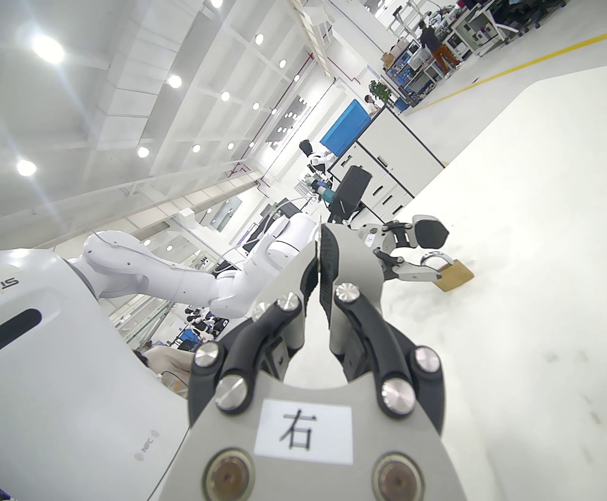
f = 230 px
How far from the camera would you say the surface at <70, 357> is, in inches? 10.9 in
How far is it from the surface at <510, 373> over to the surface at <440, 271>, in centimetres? 13.1 cm
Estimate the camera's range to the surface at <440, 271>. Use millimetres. 284 mm
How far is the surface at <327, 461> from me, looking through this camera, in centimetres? 5.2 cm
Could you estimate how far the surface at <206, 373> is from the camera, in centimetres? 7.4 cm
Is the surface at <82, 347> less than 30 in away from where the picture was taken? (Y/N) Y
